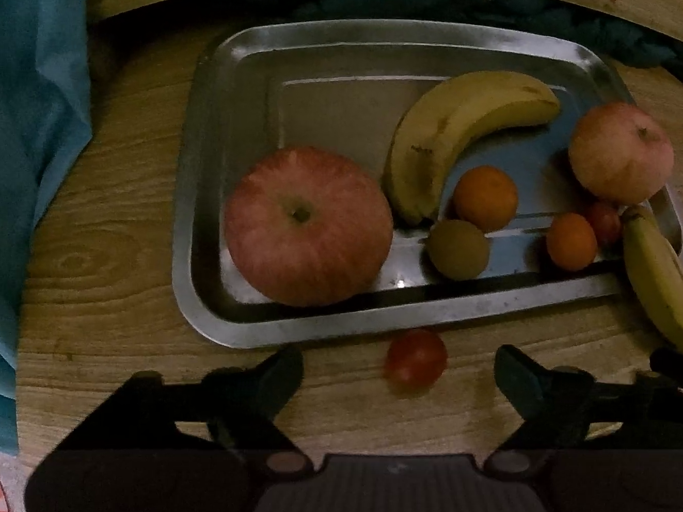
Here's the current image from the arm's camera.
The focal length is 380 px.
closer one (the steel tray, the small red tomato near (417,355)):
the small red tomato
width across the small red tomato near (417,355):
0.024 metres
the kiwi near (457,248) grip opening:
0.028 metres
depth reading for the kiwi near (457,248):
0.166 metres
